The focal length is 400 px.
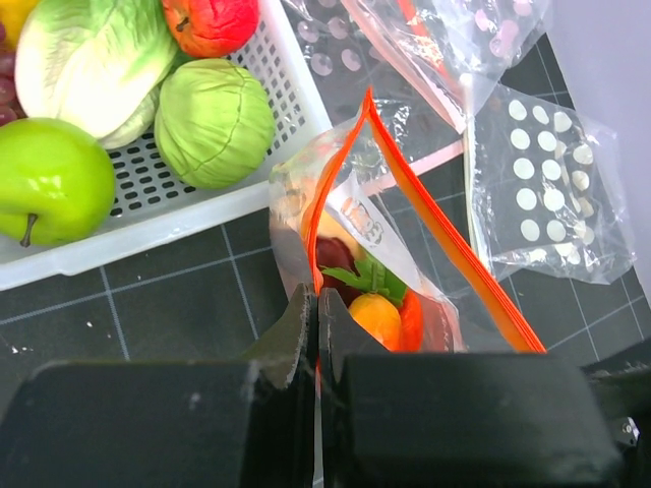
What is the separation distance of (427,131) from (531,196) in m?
0.173

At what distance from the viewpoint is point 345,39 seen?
0.455 m

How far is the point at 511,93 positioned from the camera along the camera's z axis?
53.5 cm

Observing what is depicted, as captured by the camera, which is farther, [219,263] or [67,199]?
[219,263]

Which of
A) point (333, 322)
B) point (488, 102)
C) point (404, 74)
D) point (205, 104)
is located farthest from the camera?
point (488, 102)

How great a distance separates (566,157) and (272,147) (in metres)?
0.431

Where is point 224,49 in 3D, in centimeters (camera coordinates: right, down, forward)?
(-7.6, -14.6, 29.4)

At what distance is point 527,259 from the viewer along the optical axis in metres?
0.494

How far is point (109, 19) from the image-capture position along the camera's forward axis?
0.270 metres

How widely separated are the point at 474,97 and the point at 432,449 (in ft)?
1.742

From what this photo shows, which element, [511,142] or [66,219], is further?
[511,142]

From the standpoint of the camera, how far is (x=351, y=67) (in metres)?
0.451

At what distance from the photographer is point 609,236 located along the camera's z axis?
54.7 centimetres

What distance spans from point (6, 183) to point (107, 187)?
5.2cm

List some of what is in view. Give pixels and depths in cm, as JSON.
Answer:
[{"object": "cabbage", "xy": [214, 122], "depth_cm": 28.0}, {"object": "green apple", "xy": [50, 179], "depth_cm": 23.1}]

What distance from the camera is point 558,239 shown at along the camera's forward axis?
519 millimetres

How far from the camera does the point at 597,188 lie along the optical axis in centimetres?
55.4

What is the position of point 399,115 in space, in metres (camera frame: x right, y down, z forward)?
(0.082, -0.147, 0.448)
